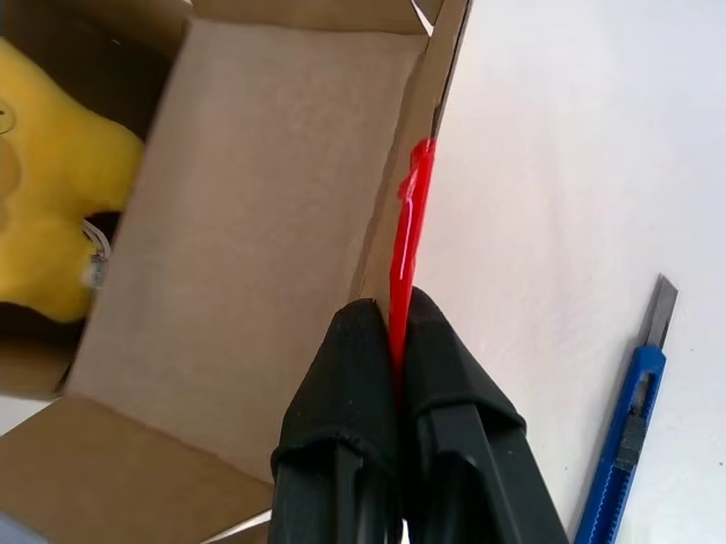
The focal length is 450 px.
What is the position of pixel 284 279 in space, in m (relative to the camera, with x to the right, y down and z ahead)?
(-0.023, 0.004, 0.148)

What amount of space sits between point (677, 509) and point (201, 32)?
30.2cm

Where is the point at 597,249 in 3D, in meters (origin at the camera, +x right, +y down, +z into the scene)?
(0.123, -0.009, 0.221)

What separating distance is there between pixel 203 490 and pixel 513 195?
0.617 feet

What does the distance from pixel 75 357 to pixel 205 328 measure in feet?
0.166

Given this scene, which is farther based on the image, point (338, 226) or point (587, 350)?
point (587, 350)

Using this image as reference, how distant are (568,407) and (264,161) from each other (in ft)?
0.593

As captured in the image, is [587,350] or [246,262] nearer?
[246,262]

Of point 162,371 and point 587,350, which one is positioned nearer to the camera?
point 162,371

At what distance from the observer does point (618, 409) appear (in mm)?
210

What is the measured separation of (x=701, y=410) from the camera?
0.209m

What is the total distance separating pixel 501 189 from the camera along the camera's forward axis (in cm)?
22.5

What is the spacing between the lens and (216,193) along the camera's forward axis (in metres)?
0.164

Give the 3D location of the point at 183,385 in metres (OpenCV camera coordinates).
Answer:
(-0.057, 0.040, 0.149)

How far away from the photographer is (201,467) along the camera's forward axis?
13.0 centimetres

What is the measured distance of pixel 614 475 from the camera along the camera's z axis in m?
0.202

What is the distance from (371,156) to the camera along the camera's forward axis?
0.149 m

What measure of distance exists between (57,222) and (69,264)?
17 mm

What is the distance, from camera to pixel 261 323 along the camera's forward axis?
146mm

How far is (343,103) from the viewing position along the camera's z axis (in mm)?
158

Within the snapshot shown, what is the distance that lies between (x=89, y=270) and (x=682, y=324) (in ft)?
0.897
